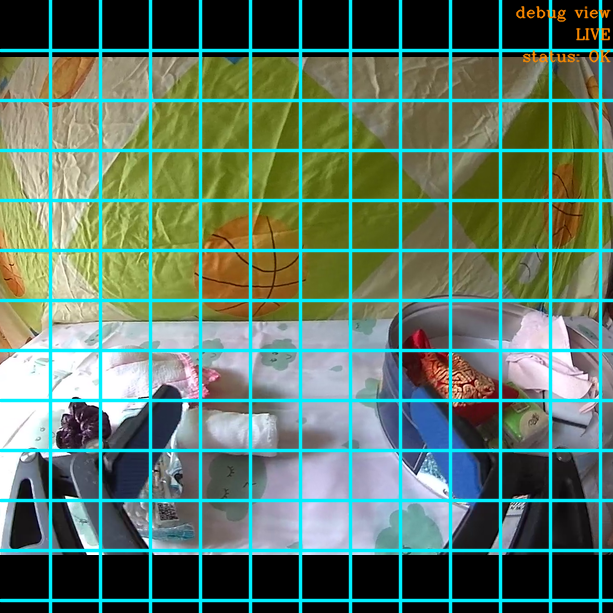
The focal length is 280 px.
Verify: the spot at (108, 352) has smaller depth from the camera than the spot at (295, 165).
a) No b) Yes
b)
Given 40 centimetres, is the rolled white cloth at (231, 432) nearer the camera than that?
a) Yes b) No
a)
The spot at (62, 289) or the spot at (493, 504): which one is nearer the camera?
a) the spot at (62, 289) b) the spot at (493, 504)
b)
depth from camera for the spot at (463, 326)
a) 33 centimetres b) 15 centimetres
a)
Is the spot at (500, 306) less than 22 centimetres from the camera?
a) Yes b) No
b)
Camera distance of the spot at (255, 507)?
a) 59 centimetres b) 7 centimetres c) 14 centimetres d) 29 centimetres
c)
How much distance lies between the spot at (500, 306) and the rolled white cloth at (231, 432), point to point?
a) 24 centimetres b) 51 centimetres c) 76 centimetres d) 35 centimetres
d)
